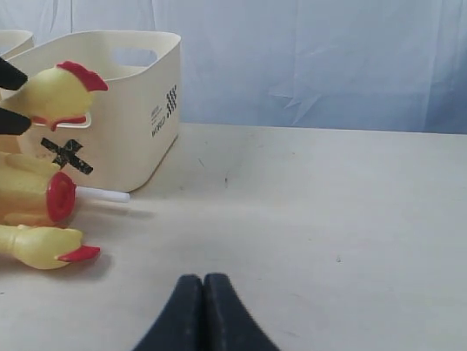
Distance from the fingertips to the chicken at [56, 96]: 30.3 cm.
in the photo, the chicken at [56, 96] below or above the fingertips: Above.
